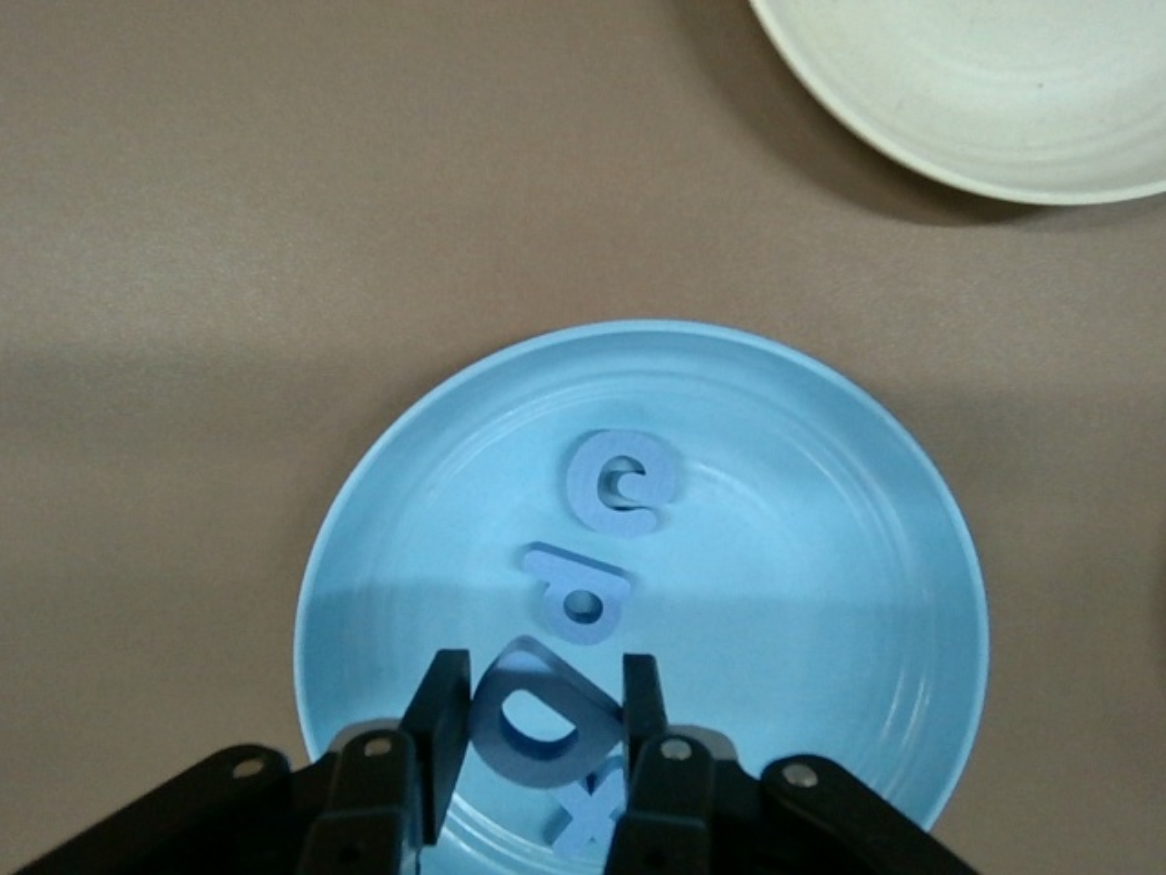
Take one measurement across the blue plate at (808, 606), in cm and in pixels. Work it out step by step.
Real size ≈ 18.6 cm
Edges: (326, 520), (982, 593)
Size in the image = √((982 - 326)² + (593 - 520)²) = 660 px
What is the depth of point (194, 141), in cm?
20.5
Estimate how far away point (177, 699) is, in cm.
22.6
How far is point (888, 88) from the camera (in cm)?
19.9
